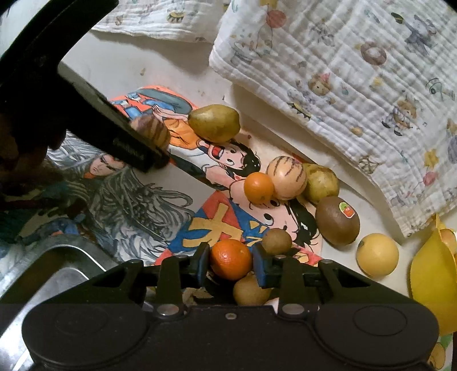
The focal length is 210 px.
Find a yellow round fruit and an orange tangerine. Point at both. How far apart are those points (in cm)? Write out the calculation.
Yellow round fruit: pixel (377, 255), depth ≈ 20.4 cm
Orange tangerine: pixel (230, 259), depth ≈ 14.0 cm
Offset in the image plane ≈ 17.7 cm
Depth offset = 20.4 - 14.0 = 6.4 cm
Total distance = √(offset in the image plane² + depth offset²) = √(17.7² + 6.4²) = 18.8 cm
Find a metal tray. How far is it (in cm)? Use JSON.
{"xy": [57, 274], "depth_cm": 10.8}
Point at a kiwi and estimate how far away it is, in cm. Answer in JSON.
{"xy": [338, 221], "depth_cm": 21.9}
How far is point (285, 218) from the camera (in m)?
0.245
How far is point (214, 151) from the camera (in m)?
0.290
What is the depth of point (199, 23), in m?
0.240
